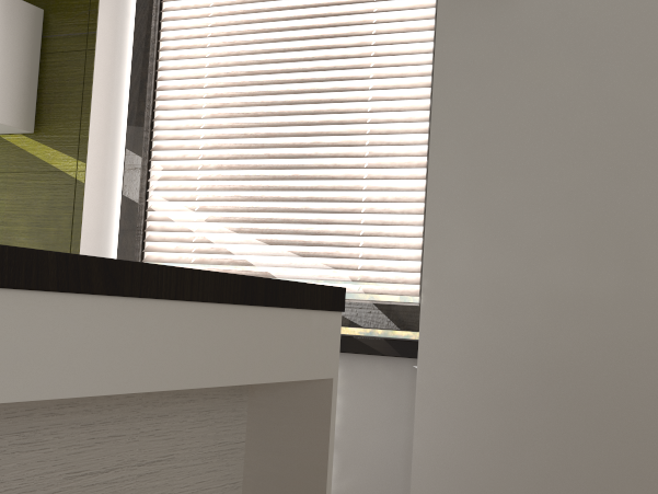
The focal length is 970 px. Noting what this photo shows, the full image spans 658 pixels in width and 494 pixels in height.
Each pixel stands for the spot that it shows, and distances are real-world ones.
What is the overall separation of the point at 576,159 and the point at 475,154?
0.26 meters

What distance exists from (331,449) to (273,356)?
349 millimetres

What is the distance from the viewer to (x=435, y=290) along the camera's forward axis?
101 inches

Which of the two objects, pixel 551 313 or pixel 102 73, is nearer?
pixel 551 313

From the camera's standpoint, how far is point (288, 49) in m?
3.16

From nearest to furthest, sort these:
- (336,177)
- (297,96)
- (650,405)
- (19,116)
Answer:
(650,405)
(336,177)
(19,116)
(297,96)

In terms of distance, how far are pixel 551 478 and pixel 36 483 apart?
133 centimetres

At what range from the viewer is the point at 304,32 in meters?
12.7

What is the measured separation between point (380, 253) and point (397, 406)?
0.51 meters

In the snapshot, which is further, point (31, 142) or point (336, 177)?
point (31, 142)

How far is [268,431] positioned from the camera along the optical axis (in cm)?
212

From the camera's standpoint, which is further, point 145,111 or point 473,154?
point 145,111

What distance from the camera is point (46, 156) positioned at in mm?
3313

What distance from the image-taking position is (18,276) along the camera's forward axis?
1.21 m

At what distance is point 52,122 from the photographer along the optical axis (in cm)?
332

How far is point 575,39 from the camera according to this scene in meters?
2.46

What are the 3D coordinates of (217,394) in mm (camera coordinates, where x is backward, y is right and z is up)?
(-2037, -235, -311)

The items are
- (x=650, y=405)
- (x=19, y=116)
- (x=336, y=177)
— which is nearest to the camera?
(x=650, y=405)

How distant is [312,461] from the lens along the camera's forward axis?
2.07 meters

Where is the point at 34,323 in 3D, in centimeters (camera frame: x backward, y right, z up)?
(-125, -38, -10)

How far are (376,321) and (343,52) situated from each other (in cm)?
1041

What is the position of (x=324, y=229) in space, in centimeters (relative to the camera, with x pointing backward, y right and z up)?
(-306, -1, 6)

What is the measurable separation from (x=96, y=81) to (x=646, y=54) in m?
1.80
